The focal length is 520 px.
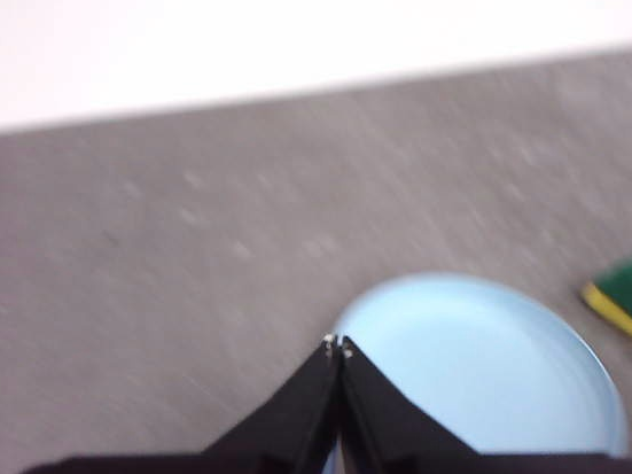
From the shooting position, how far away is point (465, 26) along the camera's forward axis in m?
0.841

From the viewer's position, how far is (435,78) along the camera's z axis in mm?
863

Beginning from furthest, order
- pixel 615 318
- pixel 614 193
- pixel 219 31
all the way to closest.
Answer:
pixel 219 31, pixel 614 193, pixel 615 318

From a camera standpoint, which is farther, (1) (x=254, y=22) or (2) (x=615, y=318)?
(1) (x=254, y=22)

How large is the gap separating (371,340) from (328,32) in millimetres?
525

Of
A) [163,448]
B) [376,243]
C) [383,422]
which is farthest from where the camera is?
[376,243]

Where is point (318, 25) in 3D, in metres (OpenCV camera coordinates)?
(0.004, -0.305, 0.762)

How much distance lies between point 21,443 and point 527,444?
33.9 centimetres

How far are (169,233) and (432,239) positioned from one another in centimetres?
27.0

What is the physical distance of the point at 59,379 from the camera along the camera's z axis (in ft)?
1.297

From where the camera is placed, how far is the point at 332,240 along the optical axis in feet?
1.739

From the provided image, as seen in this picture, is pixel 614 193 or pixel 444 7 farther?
pixel 444 7

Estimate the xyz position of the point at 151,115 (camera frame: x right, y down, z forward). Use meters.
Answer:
(-0.230, -0.171, 0.748)

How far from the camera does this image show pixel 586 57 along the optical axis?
37.23 inches

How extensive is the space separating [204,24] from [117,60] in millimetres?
123

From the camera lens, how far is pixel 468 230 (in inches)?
21.39

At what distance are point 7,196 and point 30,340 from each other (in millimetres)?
235

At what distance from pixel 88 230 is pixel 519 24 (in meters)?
0.746

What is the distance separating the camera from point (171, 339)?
426mm

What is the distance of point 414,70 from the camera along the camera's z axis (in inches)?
33.68

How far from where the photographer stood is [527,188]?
607 millimetres

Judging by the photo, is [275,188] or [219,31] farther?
[219,31]

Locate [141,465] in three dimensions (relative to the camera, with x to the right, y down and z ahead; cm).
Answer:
(-1.9, 2.5, 5.7)
